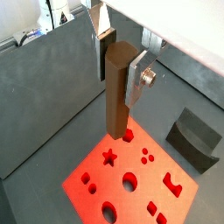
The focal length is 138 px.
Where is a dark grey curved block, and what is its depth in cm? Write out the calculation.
Position in the image: (195, 137)
Endpoints: (183, 156), (208, 126)
Apparent span = sqrt((208 - 183)^2 + (156 - 126)^2) = 39 px
Actual span ≈ 11.0 cm
Depth = focal length * actual span / apparent span = 138 * 11.0 / 39 = 38.9 cm
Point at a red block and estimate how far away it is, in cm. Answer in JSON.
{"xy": [132, 179], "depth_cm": 34.6}
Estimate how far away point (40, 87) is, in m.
0.384
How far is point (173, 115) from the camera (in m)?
0.475
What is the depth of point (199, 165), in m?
0.375
